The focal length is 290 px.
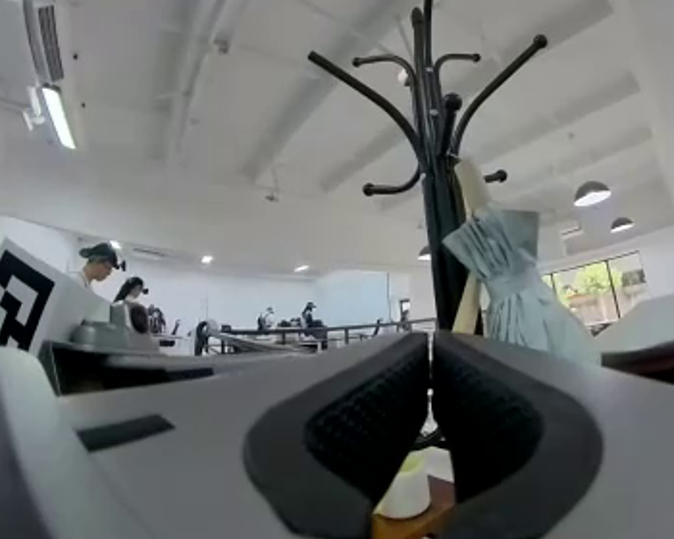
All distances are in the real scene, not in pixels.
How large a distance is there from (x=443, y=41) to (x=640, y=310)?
2884 mm

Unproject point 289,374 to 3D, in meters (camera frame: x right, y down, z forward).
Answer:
(-0.014, 0.030, 0.088)

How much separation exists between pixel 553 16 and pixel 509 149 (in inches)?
89.86

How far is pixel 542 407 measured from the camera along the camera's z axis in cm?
5.6

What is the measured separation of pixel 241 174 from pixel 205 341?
2897mm

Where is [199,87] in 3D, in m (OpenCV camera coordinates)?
(-1.585, -1.797, 2.755)

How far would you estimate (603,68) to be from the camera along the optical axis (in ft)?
6.071

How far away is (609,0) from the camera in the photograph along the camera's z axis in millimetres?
1123

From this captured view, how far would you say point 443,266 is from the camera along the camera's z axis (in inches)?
12.94

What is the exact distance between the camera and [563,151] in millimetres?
3354

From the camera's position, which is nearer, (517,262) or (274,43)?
(517,262)

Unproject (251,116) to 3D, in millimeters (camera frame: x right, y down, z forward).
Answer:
(-1172, -1840, 3441)

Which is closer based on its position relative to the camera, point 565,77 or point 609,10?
point 609,10

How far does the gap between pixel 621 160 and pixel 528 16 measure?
3408 mm

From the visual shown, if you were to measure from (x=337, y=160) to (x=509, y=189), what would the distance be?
321.3cm

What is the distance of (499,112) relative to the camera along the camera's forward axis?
294.6cm

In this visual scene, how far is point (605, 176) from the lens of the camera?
11.765ft

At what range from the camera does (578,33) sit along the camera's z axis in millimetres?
1582

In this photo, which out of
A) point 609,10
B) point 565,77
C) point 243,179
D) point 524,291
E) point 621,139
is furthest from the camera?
point 243,179

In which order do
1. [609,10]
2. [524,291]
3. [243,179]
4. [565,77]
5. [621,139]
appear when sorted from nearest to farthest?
[524,291] → [609,10] → [565,77] → [621,139] → [243,179]

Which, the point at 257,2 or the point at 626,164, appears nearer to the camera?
the point at 257,2

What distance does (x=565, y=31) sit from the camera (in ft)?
5.377

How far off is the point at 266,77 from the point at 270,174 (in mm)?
2033
